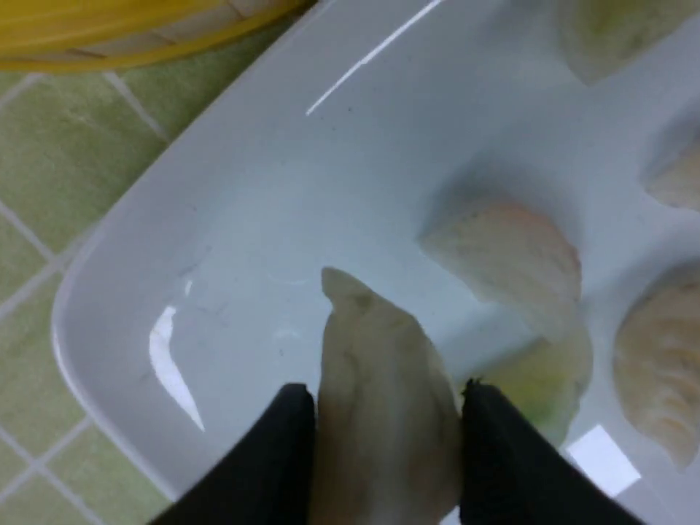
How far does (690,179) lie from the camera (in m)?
0.18

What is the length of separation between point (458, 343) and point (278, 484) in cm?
11.3

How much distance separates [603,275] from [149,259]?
0.412 feet

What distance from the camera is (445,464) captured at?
101 mm

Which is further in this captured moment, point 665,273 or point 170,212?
point 665,273

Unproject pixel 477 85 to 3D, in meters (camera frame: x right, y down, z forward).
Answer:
(0.034, -0.047, 0.176)

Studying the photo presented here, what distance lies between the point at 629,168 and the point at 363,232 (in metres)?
0.08

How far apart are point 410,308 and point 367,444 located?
9.0cm

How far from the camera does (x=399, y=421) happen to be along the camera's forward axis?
9.9 centimetres

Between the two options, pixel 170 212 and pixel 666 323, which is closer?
pixel 170 212

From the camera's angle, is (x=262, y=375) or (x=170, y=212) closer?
(x=170, y=212)

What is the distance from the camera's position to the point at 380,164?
0.584 ft

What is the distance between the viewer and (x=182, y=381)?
0.18 m

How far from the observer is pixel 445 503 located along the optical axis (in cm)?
10.1

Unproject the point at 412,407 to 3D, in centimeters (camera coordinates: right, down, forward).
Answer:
(1.0, 2.3, 10.2)

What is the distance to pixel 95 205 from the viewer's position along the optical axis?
18.3 centimetres

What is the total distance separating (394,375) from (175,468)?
98mm

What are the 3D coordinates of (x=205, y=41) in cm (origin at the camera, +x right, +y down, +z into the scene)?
(-3.6, -5.5, 16.7)

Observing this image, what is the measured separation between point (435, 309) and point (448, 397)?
0.08 metres

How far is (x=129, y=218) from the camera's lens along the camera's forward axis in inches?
6.31

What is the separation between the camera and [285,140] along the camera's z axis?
0.17 metres
